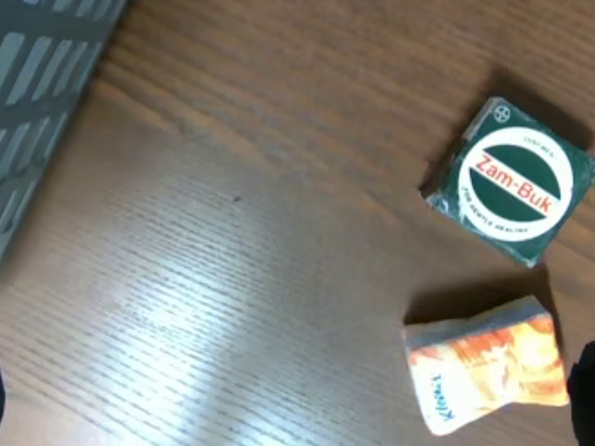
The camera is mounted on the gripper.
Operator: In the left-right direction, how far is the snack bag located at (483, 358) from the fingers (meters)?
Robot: right 0.100 meters
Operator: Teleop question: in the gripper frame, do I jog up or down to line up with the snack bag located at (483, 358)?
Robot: down
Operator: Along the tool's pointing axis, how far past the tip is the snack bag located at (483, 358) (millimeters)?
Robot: roughly 148 millimeters
